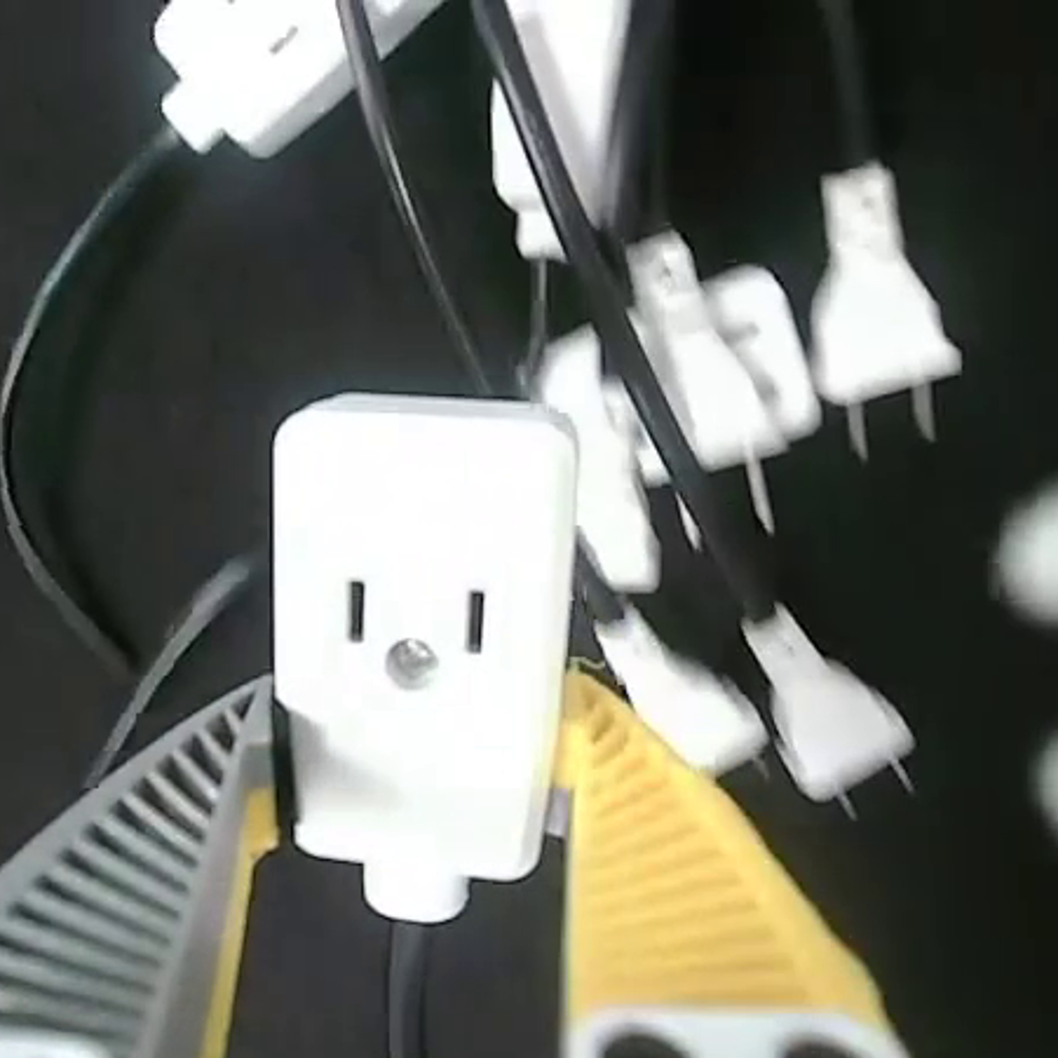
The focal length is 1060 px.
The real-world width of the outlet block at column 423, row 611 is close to 1.3 inches.
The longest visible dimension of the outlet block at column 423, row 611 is 2.5 inches.
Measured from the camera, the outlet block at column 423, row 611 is 4.6 inches away.
